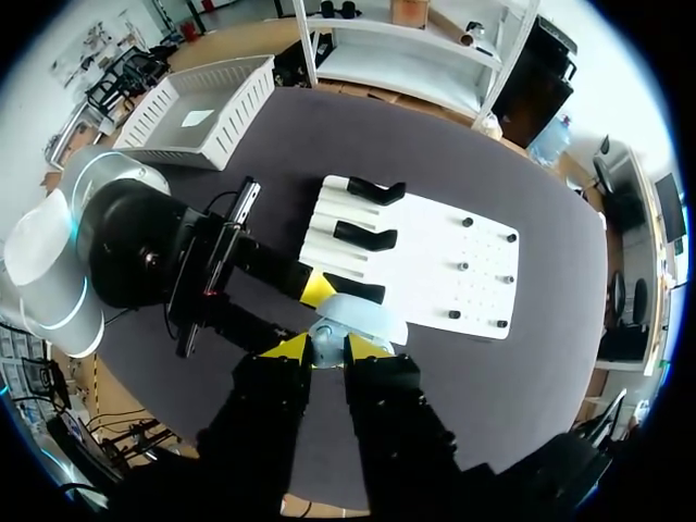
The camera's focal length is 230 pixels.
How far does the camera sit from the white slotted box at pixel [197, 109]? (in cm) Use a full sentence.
The white slotted box at pixel [197, 109] has a depth from the camera of 37.4 cm.
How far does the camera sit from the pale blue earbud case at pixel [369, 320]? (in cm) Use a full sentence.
The pale blue earbud case at pixel [369, 320] has a depth from the camera of 10.1 cm.
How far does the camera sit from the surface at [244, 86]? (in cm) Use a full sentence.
The surface at [244, 86] has a depth from the camera of 26.2 cm.
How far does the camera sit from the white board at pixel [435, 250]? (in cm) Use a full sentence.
The white board at pixel [435, 250] has a depth from the camera of 26.5 cm.
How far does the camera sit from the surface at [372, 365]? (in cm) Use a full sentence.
The surface at [372, 365] has a depth from the camera of 8.0 cm.
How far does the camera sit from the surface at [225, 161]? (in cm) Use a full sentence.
The surface at [225, 161] has a depth from the camera of 32.0 cm.
